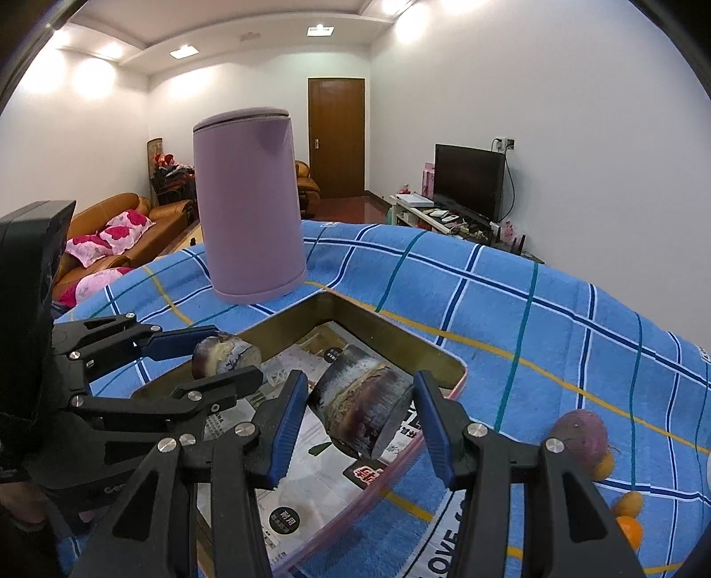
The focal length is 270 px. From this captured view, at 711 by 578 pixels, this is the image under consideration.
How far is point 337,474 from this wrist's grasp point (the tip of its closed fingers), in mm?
75

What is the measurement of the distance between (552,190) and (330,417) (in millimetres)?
1578

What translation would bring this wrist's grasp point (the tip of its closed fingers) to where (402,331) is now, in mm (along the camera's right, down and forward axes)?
(32, -18, 73)

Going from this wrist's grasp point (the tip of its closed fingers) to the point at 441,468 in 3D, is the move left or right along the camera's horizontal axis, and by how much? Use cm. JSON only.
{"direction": "right", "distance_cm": 2.4}

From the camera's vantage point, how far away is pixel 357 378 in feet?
0.340

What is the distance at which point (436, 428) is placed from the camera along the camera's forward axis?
0.081m

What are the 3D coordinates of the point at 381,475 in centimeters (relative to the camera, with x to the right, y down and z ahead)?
(1.1, 8.2, 11.4)

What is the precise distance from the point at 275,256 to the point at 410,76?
3.064 meters

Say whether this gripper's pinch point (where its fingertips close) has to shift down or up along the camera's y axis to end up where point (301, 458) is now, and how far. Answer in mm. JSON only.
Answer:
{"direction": "down", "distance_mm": 65}

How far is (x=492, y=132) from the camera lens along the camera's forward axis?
1.386 meters

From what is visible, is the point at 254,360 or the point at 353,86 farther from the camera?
the point at 353,86

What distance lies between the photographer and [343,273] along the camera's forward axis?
35.4cm

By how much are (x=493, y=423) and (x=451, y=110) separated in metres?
2.374

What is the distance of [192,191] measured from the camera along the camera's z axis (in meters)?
3.018

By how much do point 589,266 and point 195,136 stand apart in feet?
4.896

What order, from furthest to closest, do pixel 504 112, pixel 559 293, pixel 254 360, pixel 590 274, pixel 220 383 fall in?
pixel 504 112, pixel 590 274, pixel 559 293, pixel 254 360, pixel 220 383

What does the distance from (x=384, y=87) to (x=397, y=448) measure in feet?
13.108

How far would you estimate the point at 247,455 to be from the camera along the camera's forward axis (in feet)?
0.219

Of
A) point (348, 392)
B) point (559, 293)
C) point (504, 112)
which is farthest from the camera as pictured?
point (504, 112)

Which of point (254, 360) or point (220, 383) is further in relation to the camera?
point (254, 360)

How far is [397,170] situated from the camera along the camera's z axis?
2956 millimetres

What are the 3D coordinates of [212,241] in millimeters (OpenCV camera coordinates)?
(-175, -78, 285)

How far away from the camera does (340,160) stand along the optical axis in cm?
382.6

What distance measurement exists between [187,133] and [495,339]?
466.8cm

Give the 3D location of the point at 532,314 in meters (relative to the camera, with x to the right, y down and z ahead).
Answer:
(0.179, 0.008, 0.241)

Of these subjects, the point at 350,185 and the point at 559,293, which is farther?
the point at 350,185

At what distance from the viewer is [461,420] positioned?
0.081 metres
